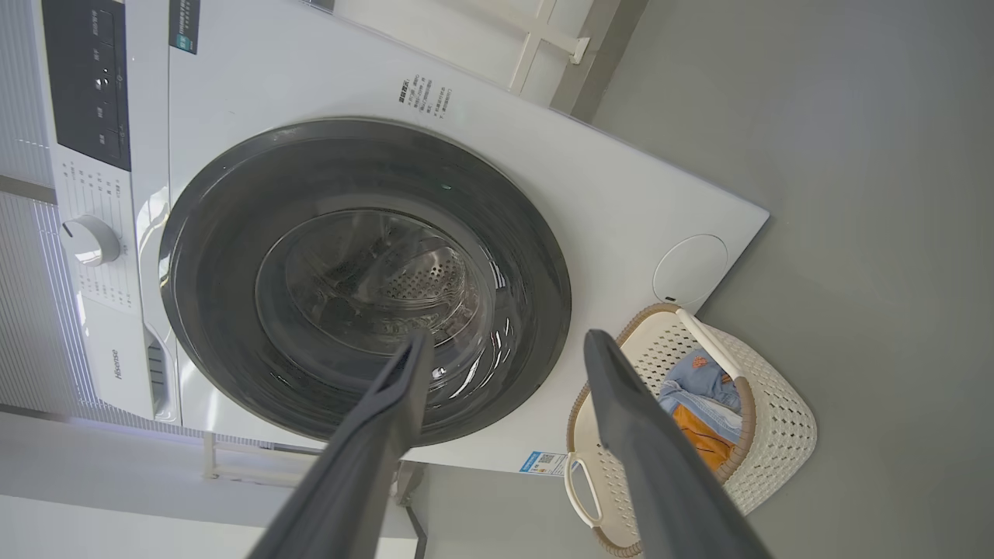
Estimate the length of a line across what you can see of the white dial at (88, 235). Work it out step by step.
True span ≈ 5.2 cm
Edge pixels: (82, 217), (98, 265)
Span in the image = √((98 − 82)² + (265 − 217)²) = 51 px
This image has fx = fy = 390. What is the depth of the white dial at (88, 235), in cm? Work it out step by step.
Depth = focal length × true span ÷ span in the image = 390 × 5.2 ÷ 51 = 39.8 cm
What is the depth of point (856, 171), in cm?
41.4
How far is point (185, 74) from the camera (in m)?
0.323
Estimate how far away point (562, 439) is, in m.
0.655
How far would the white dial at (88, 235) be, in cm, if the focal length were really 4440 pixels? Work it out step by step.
Depth = focal length × true span ÷ span in the image = 4440 × 5.2 ÷ 51 = 452.7 cm
